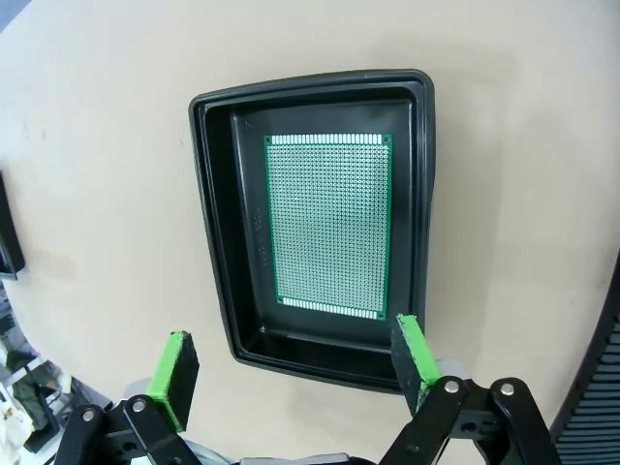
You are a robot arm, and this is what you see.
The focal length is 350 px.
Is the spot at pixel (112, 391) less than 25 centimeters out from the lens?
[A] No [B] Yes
[A]
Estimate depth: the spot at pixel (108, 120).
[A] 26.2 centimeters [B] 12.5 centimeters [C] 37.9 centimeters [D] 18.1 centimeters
[A]
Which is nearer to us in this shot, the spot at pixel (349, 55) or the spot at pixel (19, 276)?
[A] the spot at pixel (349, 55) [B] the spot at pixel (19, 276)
[A]
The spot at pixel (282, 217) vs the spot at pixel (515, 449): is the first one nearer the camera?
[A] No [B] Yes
[A]
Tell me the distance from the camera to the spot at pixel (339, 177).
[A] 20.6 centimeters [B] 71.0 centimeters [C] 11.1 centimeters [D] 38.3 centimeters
[A]
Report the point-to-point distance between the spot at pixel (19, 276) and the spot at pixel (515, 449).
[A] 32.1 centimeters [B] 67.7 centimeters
[B]
